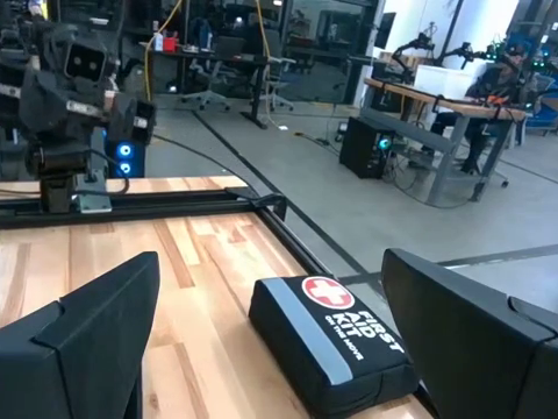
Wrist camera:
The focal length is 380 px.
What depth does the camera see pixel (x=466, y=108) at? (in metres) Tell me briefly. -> The range from the camera to pixel (x=466, y=108) is 2.87 m.
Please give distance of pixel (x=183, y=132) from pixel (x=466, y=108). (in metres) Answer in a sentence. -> The real-world distance between pixel (x=183, y=132) and pixel (x=466, y=108) is approximately 2.69 m.
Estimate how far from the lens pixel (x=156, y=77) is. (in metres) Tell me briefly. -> The picture puts pixel (x=156, y=77) at a depth of 4.87 m.
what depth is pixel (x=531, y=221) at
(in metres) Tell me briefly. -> Pixel (x=531, y=221) lies at roughly 3.50 m from the camera.
